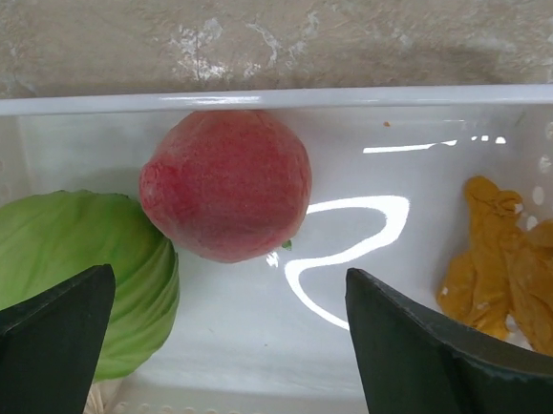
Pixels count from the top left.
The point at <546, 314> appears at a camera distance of 15.4 cm.
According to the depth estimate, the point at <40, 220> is 16.7 cm from the camera.
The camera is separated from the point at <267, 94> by 12.9 cm.
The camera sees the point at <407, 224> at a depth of 22.6 cm.
